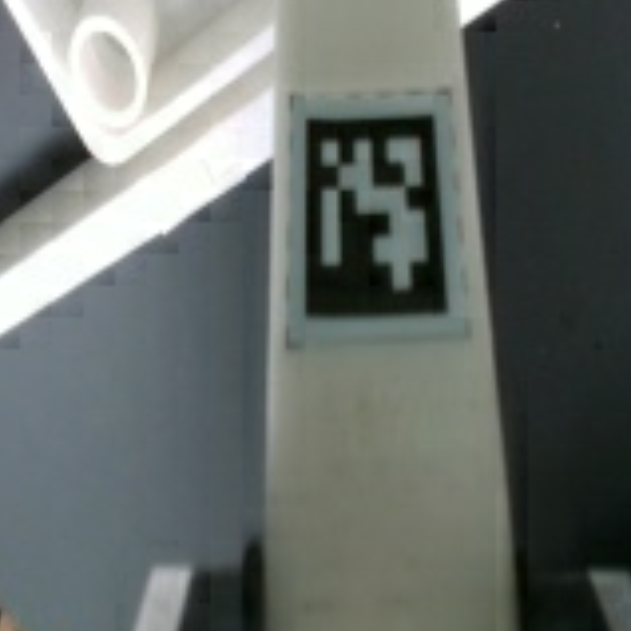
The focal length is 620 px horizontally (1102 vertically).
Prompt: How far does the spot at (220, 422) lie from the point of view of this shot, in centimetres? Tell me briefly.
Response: Looks like 44.0 cm.

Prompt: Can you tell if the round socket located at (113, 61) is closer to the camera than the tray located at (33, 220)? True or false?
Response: true

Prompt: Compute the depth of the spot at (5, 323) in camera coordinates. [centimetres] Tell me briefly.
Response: 36.4 cm or so.

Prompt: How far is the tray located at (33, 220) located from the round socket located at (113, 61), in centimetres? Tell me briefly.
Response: About 8.6 cm, straight-line.

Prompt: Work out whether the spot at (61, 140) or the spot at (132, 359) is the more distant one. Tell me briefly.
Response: The spot at (132, 359), I'd say.

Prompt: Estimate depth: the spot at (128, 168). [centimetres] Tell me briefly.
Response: Depth: 32.1 cm.

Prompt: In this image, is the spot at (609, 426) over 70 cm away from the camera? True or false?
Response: false

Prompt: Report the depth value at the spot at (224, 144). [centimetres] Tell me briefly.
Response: It's about 29.8 cm away.

